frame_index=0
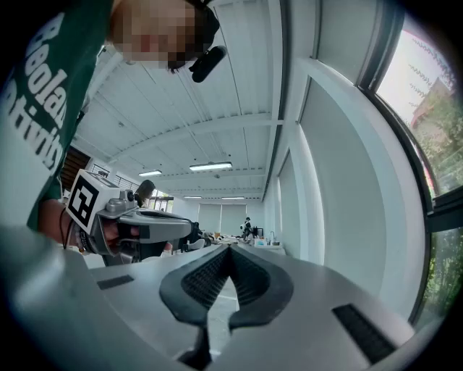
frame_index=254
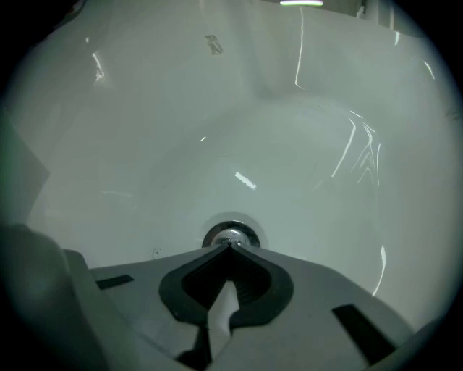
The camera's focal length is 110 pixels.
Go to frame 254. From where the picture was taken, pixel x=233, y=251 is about 0.1 m away.
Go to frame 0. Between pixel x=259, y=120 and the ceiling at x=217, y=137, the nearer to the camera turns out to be pixel x=259, y=120.
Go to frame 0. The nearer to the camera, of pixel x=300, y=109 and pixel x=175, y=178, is pixel x=300, y=109.
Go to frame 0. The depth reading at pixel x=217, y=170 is 3.5 m.
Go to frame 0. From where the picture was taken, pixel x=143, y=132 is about 1.9 m away.
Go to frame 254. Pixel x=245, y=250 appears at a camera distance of 0.1 m.
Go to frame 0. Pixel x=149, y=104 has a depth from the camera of 1.4 m.
